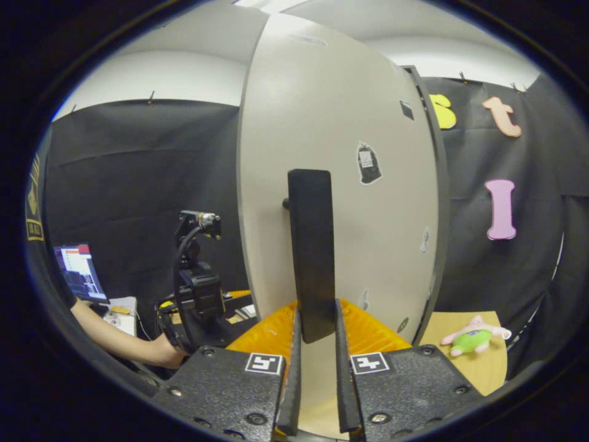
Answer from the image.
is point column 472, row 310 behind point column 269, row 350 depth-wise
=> Yes.
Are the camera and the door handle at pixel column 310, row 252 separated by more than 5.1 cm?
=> Yes.
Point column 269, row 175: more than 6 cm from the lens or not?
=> Yes.
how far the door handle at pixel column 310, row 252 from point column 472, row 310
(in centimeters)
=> 99.5 cm.
